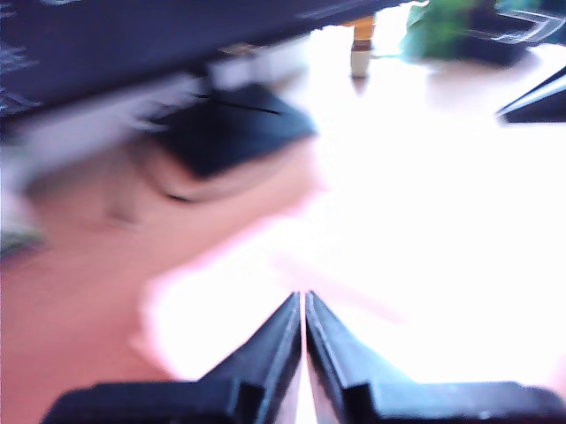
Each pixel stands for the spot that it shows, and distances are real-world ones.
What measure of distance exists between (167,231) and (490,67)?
22.02 inches

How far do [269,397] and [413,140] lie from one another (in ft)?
1.52

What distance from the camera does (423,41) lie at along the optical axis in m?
0.65

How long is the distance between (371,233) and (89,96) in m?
0.29

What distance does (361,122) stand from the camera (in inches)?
21.00

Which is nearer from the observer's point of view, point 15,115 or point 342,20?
point 15,115

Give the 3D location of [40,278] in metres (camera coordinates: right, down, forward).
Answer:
(-0.220, 0.055, 0.356)

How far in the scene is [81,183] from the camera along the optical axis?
460mm

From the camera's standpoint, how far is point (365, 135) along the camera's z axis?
508mm

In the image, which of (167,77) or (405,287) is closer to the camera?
(405,287)

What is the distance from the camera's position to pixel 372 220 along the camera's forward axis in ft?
1.29

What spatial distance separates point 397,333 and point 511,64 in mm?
534

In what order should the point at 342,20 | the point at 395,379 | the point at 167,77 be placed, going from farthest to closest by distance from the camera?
the point at 342,20, the point at 167,77, the point at 395,379

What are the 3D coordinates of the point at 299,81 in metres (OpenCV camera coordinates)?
(0.016, -0.215, 0.635)

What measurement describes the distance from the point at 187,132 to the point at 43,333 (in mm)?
290

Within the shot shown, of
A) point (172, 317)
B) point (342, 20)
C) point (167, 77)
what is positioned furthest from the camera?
point (342, 20)

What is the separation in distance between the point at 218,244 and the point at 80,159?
246 millimetres

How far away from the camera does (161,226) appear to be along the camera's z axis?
39.9 centimetres

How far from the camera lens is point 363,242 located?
0.37m

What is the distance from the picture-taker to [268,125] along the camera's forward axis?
0.52 m

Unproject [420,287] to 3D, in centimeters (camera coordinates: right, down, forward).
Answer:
(10.8, 5.8, 33.0)

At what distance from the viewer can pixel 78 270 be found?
36.1cm
